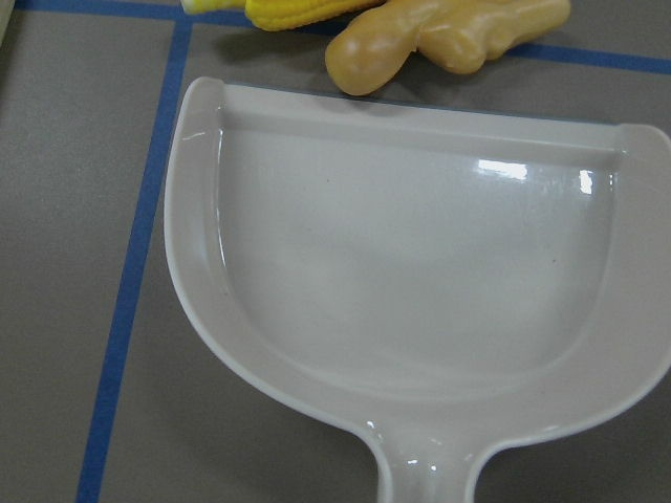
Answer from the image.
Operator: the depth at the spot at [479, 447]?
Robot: About 16.8 cm
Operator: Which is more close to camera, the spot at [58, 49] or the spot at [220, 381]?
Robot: The spot at [220, 381]
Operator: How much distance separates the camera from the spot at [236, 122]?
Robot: About 25.5 cm
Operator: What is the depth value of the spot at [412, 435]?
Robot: About 17.9 cm
